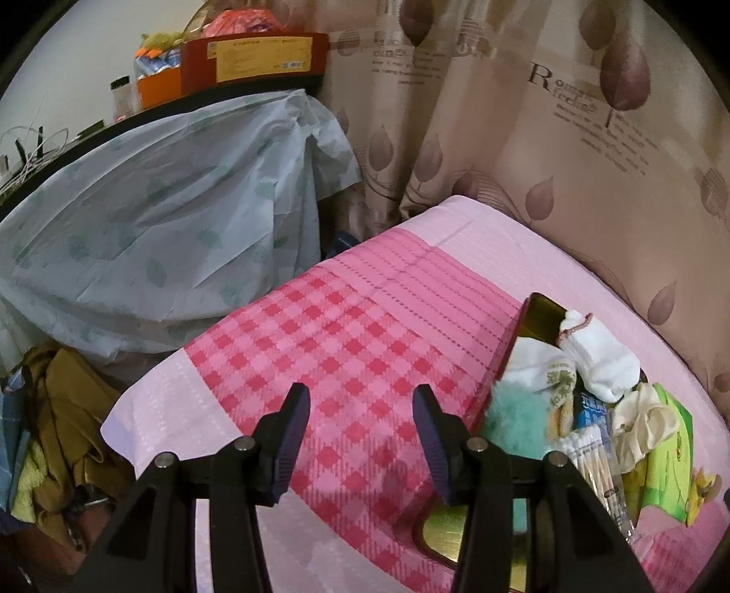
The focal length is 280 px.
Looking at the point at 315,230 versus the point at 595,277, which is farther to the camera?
the point at 315,230

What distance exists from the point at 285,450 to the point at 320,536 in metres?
0.102

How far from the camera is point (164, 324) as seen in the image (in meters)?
0.531

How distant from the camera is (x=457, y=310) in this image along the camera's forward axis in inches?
10.25

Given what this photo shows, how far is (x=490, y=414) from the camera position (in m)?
0.125

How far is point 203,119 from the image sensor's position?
14.71 inches

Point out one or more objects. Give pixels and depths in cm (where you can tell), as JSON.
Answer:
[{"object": "pink cloth", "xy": [365, 329], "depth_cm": 23.7}, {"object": "beige curtain", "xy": [547, 137], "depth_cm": 30.1}, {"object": "white knitted sock", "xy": [593, 361], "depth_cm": 15.3}, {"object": "crumpled cream cloth", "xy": [638, 424]}, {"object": "creased pale blue sheet", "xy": [159, 228], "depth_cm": 44.8}, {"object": "fluffy teal ball", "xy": [506, 420], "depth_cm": 12.2}]

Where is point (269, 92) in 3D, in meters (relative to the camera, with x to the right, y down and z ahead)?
(-0.198, -0.480, 0.443)

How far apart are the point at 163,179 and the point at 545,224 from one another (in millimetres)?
708

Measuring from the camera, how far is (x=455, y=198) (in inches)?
17.73

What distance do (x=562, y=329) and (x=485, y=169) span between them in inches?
14.48

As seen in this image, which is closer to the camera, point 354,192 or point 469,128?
point 469,128

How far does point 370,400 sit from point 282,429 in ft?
0.383

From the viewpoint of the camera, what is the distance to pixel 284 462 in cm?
7.6

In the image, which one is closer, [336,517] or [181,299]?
[336,517]

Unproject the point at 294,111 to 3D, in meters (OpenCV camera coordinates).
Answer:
(-0.148, -0.449, 0.492)

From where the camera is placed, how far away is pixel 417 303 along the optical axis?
26.2 cm

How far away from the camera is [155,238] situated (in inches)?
17.73
